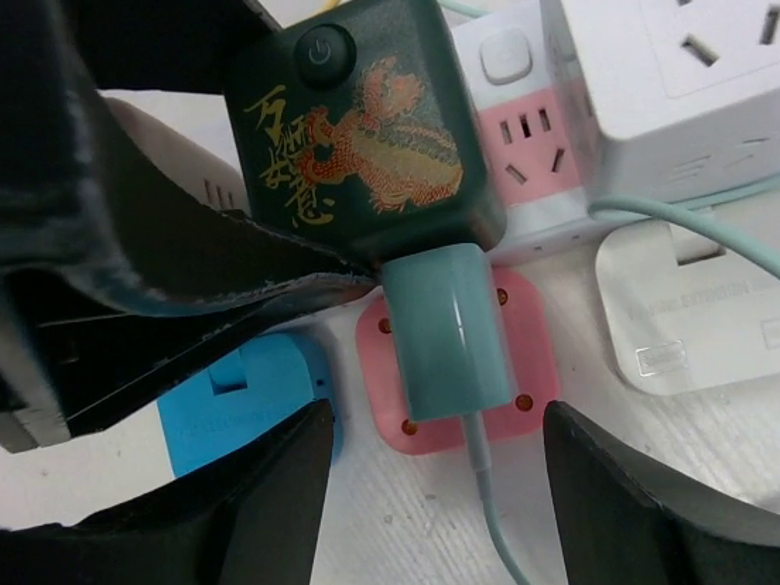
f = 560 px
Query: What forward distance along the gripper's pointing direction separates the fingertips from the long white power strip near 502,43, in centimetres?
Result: 9.9
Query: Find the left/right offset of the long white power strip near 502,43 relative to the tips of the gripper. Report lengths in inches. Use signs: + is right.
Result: 0.8
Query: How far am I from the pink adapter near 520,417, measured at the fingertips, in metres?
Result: 0.044
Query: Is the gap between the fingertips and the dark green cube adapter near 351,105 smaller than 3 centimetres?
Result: no
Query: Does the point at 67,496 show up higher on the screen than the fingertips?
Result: no
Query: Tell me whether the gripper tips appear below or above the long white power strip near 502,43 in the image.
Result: below
